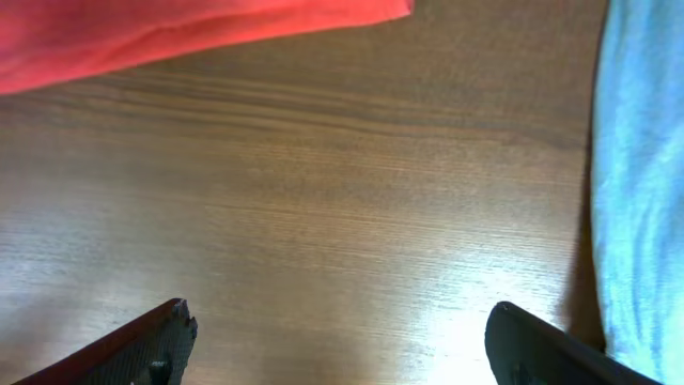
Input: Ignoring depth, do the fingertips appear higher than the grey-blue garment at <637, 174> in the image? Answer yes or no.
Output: No.
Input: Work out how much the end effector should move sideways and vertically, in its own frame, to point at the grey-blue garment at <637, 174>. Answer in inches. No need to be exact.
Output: The gripper should go 9 in right and 1 in down.
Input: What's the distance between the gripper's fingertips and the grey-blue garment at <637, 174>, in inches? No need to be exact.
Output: My estimate: 11 in.
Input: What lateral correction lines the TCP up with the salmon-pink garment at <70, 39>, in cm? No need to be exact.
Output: 22 cm left or so.
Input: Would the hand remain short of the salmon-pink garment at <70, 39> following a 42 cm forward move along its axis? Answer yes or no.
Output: No
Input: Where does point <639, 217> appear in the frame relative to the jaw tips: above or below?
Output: In the frame, point <639, 217> is above the jaw tips.
